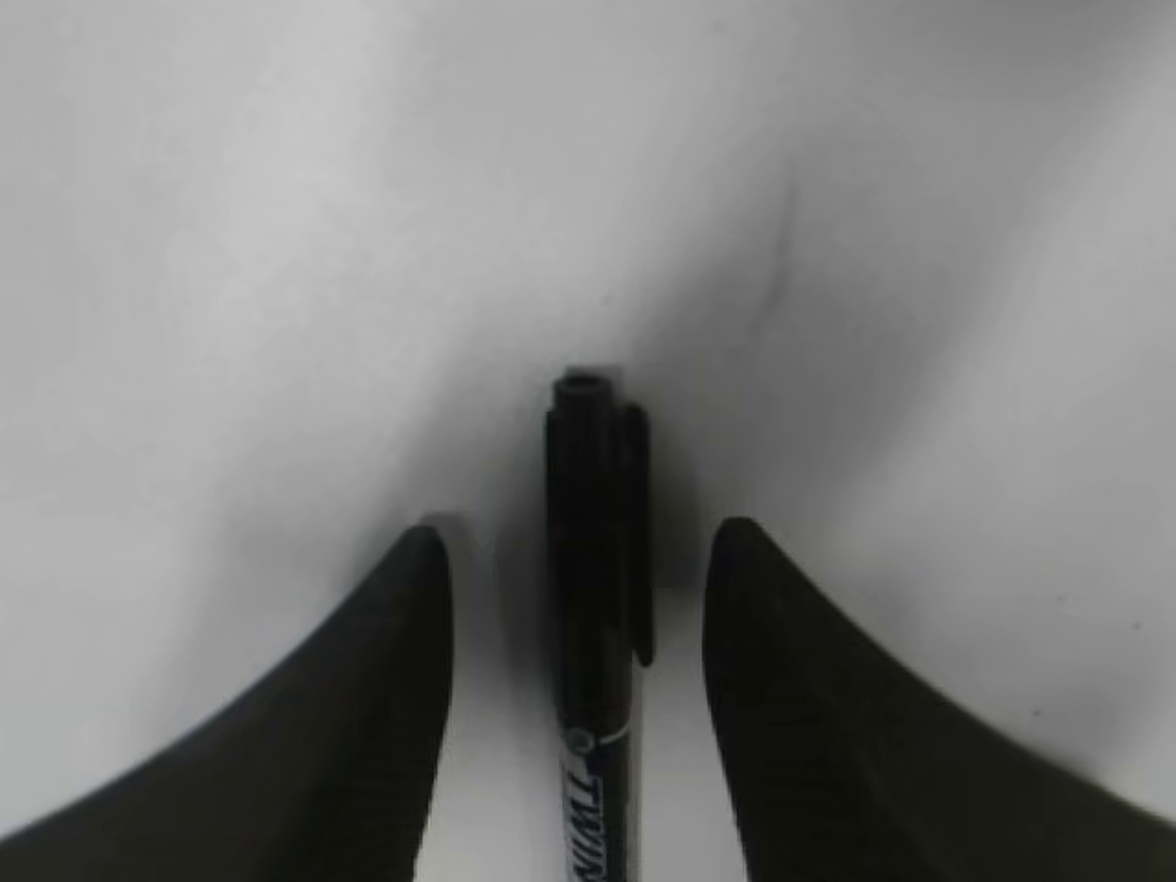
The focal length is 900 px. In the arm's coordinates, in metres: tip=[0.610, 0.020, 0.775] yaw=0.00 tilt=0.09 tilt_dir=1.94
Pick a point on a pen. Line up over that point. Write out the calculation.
Pen: at (598, 436)
Spot straight below the gripper: (582, 596)
Offset right in the picture ≈ 0.002 m
Offset up in the picture ≈ 0.023 m
Picture right, in the arm's axes = (cos(yaw), sin(yaw)) = (cos(0.00), sin(0.00)) = (1.000, 0.000)
Picture up, in the arm's axes = (-sin(yaw), cos(yaw)) = (0.000, 1.000)
Move = offset right × picture right + offset up × picture up = 0.002 × (1.000, 0.000) + 0.023 × (0.000, 1.000) = (0.002, 0.023) m
New position = tip + move = (0.610, 0.020) + (0.002, 0.023) = (0.612, 0.043) m
Distance to move = √(0.002² + 0.023²) = 0.023 m
Already lined up (within 0.02 m)? 0.023 ≥ 0.02, so no
